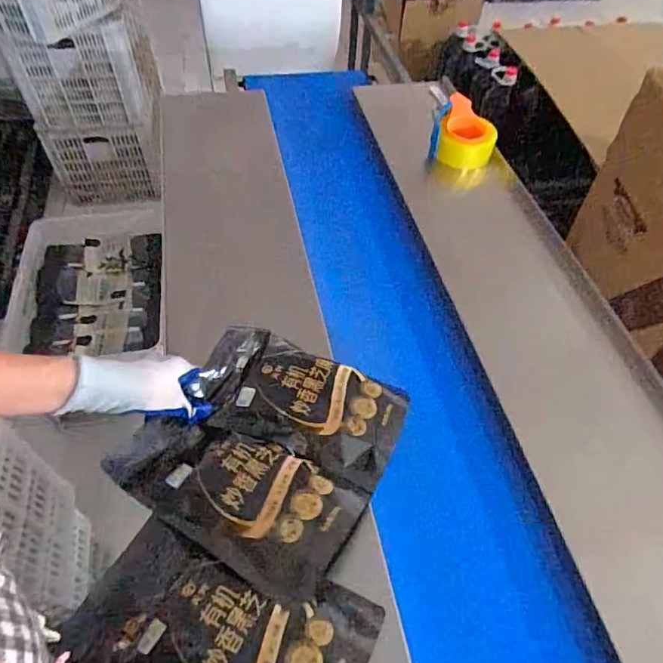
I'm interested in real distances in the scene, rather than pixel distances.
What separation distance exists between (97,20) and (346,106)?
0.968m

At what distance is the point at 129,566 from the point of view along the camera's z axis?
1.579 ft

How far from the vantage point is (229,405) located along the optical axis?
0.572 metres

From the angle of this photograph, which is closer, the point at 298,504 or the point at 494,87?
the point at 298,504

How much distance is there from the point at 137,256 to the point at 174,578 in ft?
4.182

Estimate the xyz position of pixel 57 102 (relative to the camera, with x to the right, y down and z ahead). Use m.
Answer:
(-0.882, -0.737, 1.644)

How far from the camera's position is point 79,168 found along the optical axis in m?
1.854

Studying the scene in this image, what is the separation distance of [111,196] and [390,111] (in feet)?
4.104

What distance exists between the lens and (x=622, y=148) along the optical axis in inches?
59.92

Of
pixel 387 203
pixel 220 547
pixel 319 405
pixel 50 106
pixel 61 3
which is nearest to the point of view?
pixel 220 547

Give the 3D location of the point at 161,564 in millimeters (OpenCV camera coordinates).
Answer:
(-164, 226, 483)

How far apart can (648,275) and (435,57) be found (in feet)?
4.597

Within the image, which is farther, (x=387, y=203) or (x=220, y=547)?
(x=387, y=203)

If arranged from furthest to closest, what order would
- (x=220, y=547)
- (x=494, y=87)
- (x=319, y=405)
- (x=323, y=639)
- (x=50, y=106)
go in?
1. (x=494, y=87)
2. (x=50, y=106)
3. (x=319, y=405)
4. (x=220, y=547)
5. (x=323, y=639)

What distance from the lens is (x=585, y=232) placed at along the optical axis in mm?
1590

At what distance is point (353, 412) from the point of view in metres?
0.576

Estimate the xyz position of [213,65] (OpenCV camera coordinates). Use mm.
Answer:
(-416, -935, 1792)

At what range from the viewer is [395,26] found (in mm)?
1822

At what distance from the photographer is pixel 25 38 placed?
1.408m

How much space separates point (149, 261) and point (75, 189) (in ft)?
1.979

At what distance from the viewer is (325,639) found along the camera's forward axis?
43.6cm

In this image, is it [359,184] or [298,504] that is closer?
[298,504]

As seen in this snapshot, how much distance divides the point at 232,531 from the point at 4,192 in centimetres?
187.2
